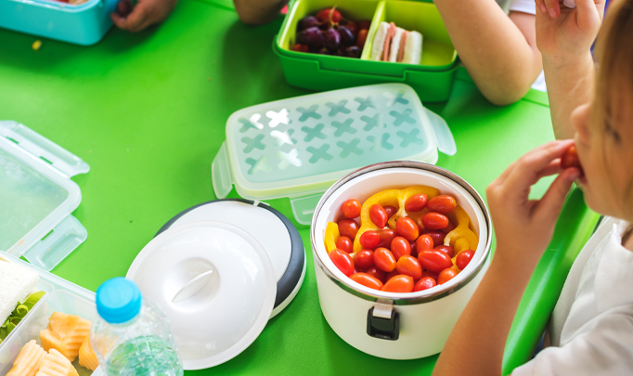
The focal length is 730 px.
The teal lid with cross pattern at (323, 141) vs the white round lid at (208, 288): is the first one nearer the camera?
No

Of the blue bottle cap and the point at (142, 205), which one is farther from the camera? Tell me briefly.
The point at (142, 205), by depth.

What's the 3D distance the white round lid at (208, 288) to the blue bottle cap at (118, 300)? Tell me briefly.
roughly 122 mm

At what distance from the camera does the point at (215, 57) appear? Tell me briefly.
About 825 mm.

How far is the point at (76, 143) from me, looking through this camera? Tell me briefly.
The point at (76, 143) sits about 739 mm away.

Estimate the distance between the camera and the point at (40, 72). Tell me briefly.
Close to 830 mm.

Length of the straight line joining the point at (76, 143) and the teal lid with cross pattern at (323, 141)? Tell me briefly.
Estimated: 258 mm.

How long would a straight line from the point at (40, 72) to the point at (142, 205) be? Tell me briefly.
Around 266 mm, point to point.

